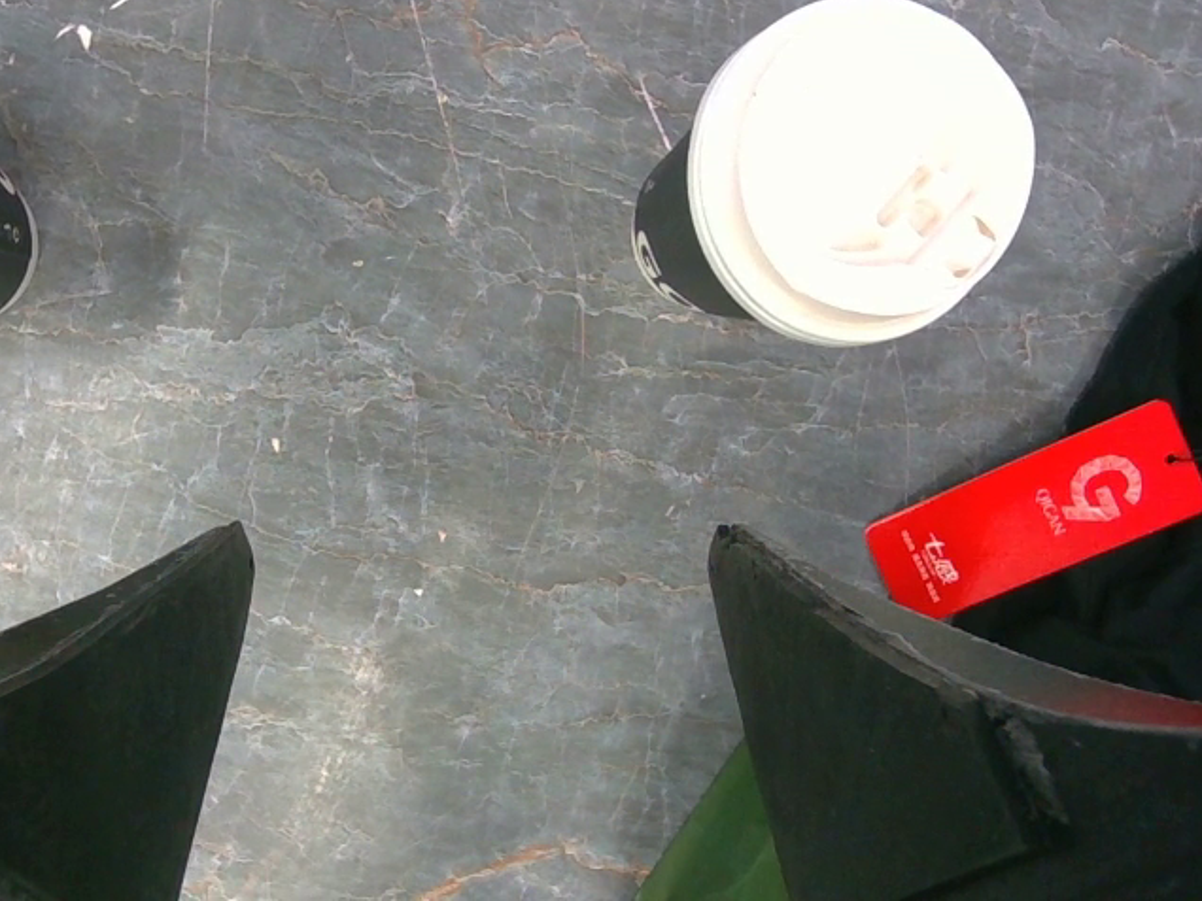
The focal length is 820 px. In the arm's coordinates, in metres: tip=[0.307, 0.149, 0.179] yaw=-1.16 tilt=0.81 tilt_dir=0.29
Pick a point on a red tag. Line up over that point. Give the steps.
Red tag: at (1100, 490)
Going straight down, the gripper lands at: (427, 458)
Offset right in the picture ~ 0.269 m
Offset up in the picture ~ -0.014 m
Picture right, in the arm's axes = (cos(yaw), sin(yaw)) = (cos(-1.16), sin(-1.16)) = (0.399, -0.917)
Picture up, in the arm's axes = (-sin(yaw), cos(yaw)) = (0.917, 0.399)
Move = offset right * picture right + offset up * picture up = 0.269 * (0.399, -0.917) + (-0.014) * (0.917, 0.399) = (0.094, -0.252) m
Target = tip + move = (0.307, 0.149) + (0.094, -0.252) = (0.401, -0.103) m
Distance to move = sqrt(0.094**2 + (-0.252)**2) = 0.269 m
Lined up before moving (within 0.02 m)? 0.269 >= 0.02, so no
